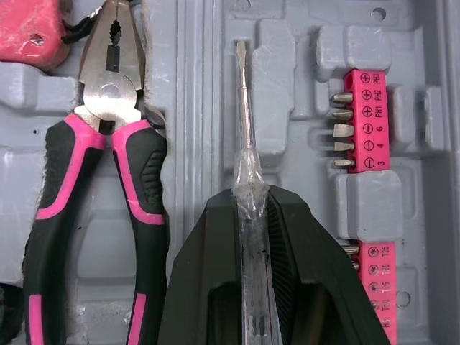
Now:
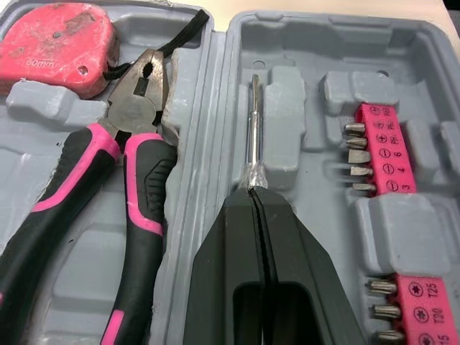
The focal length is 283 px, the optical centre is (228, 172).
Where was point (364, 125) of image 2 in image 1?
[352, 95]
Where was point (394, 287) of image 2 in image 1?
[357, 249]
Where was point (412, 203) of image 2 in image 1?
[383, 182]
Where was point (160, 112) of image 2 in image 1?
[141, 91]
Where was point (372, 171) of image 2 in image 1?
[354, 146]
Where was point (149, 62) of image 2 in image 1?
[115, 20]
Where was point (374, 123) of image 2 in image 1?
[362, 94]
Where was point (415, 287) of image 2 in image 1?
[372, 250]
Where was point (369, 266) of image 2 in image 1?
[340, 234]
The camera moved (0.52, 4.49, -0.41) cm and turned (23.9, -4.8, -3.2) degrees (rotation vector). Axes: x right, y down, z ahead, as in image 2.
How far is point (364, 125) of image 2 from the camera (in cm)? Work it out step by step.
Same point in image 1: (352, 95)
Lens distortion: small
With the camera's turn undone = (352, 95) rotated by (-23.9, 4.8, 3.2) degrees = (380, 222)
Disparity in y = 222 - 125 = 97 px
Pixels from centre = 222 - 172 = 50 px
Depth = (focal length · move down - pixels from centre · move ahead) / disparity = (283 · 4.49 - 50 · (-0.41)) / 97 = (1270.67 - (-20.5)) / 97 = 1291.17 / 97 = 13.3 cm
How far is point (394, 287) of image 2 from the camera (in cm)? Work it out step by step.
Same point in image 1: (357, 249)
Lens distortion: small
With the camera's turn undone = (357, 249) rotated by (-23.9, 4.8, 3.2) degrees = (416, 422)
Disparity in y = 422 - 287 = 135 px
Pixels from centre = 422 - 172 = 250 px
Depth = (focal length · move down - pixels from centre · move ahead) / disparity = (283 · 4.49 - 250 · (-0.41)) / 135 = (1270.67 - (-102.5)) / 135 = 1373.17 / 135 = 10.2 cm
